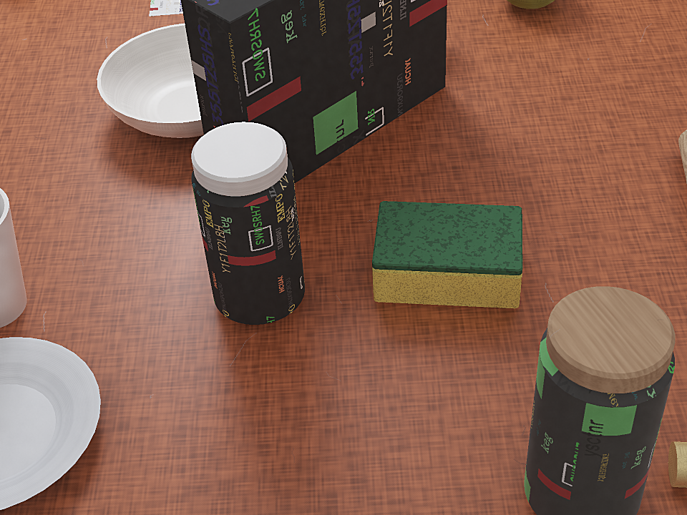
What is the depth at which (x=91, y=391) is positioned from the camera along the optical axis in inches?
27.80

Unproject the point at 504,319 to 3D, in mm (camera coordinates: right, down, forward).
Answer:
(111, 43, 755)

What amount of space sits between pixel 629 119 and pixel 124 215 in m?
0.419

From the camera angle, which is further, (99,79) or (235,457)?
(99,79)

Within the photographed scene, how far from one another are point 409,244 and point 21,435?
286 millimetres

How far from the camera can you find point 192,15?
2.508 ft

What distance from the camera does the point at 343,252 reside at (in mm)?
811

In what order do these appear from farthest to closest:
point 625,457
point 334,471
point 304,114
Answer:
point 304,114 → point 334,471 → point 625,457

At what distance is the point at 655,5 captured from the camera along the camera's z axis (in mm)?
1032

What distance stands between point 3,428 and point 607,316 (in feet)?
1.280

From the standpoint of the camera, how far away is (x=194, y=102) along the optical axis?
948 millimetres

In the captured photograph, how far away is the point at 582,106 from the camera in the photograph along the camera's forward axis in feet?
3.033

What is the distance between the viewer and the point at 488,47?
0.994m

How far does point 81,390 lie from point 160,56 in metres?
0.373

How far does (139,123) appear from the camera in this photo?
34.50 inches

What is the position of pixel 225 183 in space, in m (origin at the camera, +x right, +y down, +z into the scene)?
(-0.072, -0.045, 0.670)

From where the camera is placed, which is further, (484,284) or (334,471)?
(484,284)
